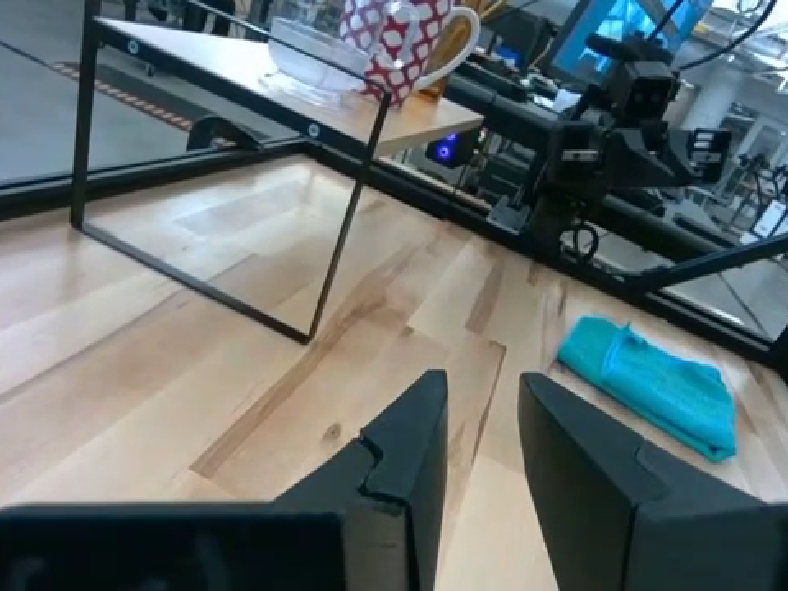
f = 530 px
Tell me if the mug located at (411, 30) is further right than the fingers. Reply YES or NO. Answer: NO
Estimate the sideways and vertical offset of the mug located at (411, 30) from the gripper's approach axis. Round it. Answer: left: 3 cm, up: 12 cm
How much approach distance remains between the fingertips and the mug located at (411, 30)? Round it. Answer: 39 cm
